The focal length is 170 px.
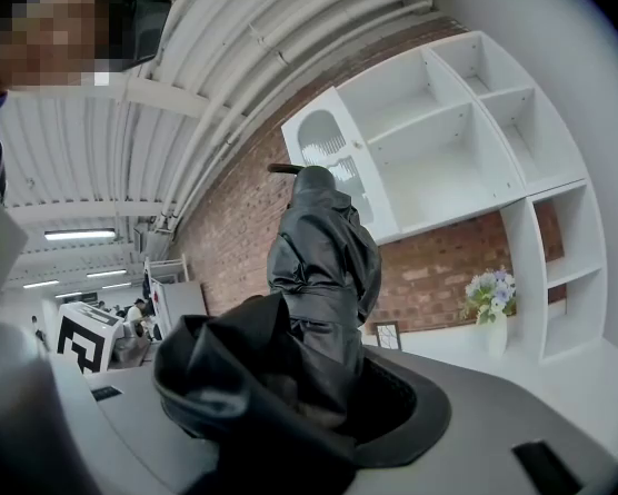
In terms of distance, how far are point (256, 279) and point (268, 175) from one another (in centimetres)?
82.9

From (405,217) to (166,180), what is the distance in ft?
8.84

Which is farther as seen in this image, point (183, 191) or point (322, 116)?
point (183, 191)

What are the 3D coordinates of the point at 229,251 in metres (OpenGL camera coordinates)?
(-0.774, -0.036, -1.555)

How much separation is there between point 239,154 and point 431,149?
4.981 ft

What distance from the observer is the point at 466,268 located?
56.0 cm

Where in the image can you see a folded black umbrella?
[322, 260]

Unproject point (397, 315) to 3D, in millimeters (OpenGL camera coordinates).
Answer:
(436, -328, -732)

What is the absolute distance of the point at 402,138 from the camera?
48.8 cm

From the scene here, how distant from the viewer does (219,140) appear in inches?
48.14

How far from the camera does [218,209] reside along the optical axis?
1.66 meters

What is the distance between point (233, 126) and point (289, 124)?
0.87 meters

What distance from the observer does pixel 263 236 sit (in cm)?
125.4

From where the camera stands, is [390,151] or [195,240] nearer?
[390,151]

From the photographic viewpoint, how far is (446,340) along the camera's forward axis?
1.738 feet

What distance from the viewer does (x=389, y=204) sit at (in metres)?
0.47

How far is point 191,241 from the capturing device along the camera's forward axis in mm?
2189

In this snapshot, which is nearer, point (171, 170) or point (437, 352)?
point (437, 352)
